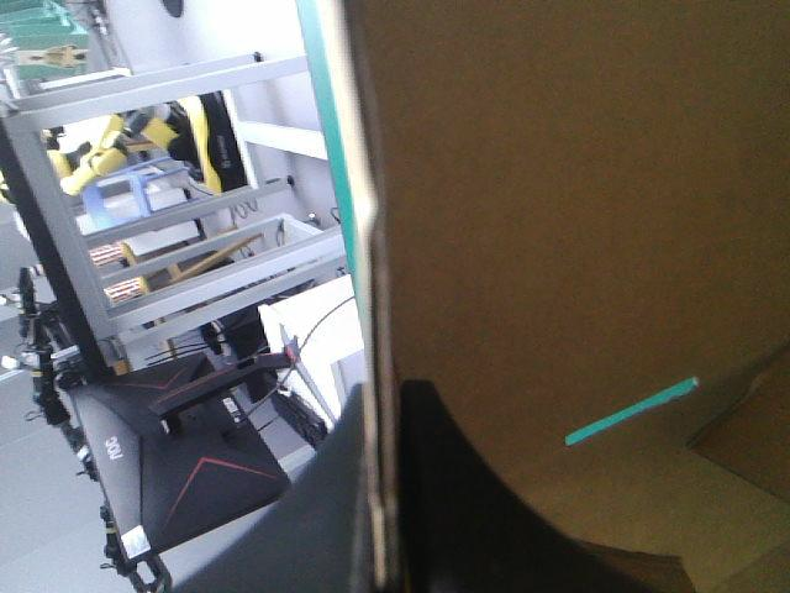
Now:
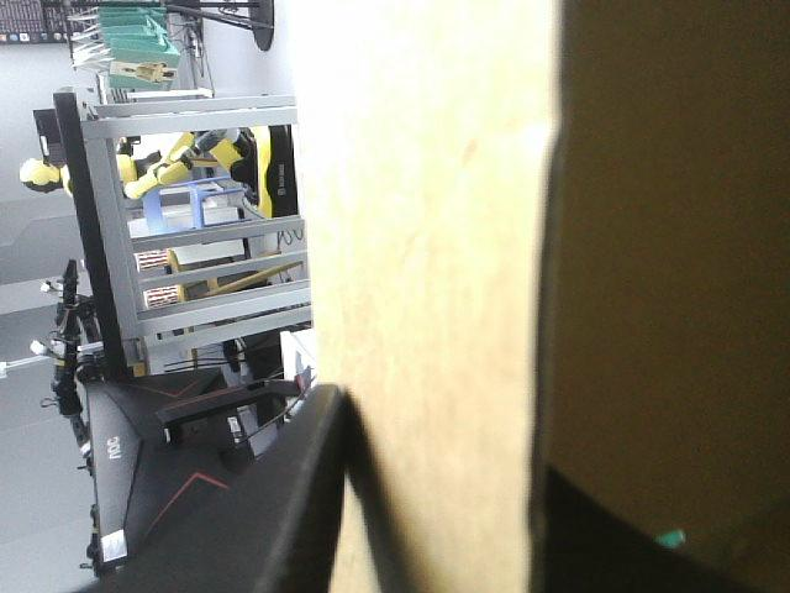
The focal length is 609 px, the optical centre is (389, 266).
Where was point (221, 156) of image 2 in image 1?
[155, 136]
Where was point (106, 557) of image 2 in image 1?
[130, 554]
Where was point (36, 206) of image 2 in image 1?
out of view
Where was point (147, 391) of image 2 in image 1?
[134, 387]
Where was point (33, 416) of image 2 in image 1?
[21, 432]
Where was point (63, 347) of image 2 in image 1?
[37, 358]
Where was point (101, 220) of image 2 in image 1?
[47, 223]
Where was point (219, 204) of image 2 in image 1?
[162, 188]
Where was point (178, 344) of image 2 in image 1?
[153, 336]
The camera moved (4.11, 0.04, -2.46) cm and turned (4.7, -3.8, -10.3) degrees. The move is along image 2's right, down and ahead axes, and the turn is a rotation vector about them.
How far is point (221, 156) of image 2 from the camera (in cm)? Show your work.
In image 1: (155, 136)
Lens distortion: small
Corrected for the turn = (155, 136) rotated by (-4.7, 3.8, 10.3) degrees = (225, 155)
Parallax in x = 225 - 221 = 4 px, too small to triangulate
Estimated depth: about 532.6 cm
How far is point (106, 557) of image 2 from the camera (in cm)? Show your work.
In image 1: (130, 554)
Lens distortion: small
Corrected for the turn = (130, 554) rotated by (-4.7, 3.8, 10.3) degrees = (115, 559)
Parallax in x = 115 - 106 = 9 px, too small to triangulate
Estimated depth: about 193.1 cm
